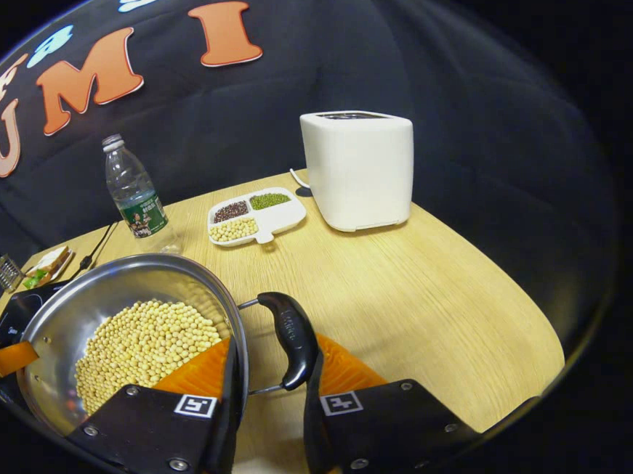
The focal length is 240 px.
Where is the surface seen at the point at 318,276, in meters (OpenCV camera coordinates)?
(0.004, 0.051, 0.265)

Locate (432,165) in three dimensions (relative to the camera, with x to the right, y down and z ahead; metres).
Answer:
(0.396, -0.257, 0.669)

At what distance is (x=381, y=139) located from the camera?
0.786 feet

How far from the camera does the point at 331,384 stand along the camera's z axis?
0.08 metres

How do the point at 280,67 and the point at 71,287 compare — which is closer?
the point at 71,287

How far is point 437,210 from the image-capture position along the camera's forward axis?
2.410 feet

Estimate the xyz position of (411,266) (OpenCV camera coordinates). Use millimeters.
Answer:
(117, 40, 263)

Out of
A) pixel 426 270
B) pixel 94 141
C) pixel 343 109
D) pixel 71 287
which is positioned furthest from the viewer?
pixel 343 109

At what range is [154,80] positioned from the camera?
1.139ft

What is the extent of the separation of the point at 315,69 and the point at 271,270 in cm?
64.4

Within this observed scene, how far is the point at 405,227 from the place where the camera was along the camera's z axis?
12.91 inches

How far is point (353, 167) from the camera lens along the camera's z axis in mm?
261

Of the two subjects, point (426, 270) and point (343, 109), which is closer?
point (426, 270)

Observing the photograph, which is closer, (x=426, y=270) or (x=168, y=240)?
(x=426, y=270)

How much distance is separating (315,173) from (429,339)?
11.95 inches

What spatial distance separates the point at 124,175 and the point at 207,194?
0.979 ft

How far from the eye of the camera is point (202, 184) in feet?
1.92

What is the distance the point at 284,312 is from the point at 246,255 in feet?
0.65

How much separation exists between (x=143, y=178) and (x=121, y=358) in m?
0.26

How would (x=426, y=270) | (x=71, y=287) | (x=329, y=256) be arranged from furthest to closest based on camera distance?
(x=329, y=256), (x=426, y=270), (x=71, y=287)

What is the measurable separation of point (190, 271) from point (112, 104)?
2.021ft

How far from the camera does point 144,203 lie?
24.3 cm

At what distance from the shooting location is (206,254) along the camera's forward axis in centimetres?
31.4
